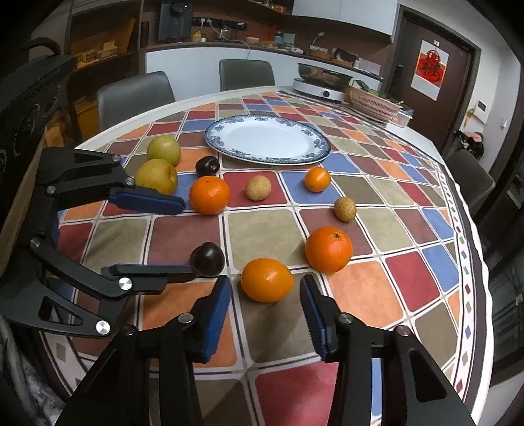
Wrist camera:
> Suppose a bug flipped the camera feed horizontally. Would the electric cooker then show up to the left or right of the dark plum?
left
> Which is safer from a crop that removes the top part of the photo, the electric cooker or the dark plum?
the dark plum
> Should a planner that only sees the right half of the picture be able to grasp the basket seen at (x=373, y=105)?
yes
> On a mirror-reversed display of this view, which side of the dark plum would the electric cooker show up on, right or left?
left
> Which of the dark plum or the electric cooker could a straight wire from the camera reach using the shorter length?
the dark plum
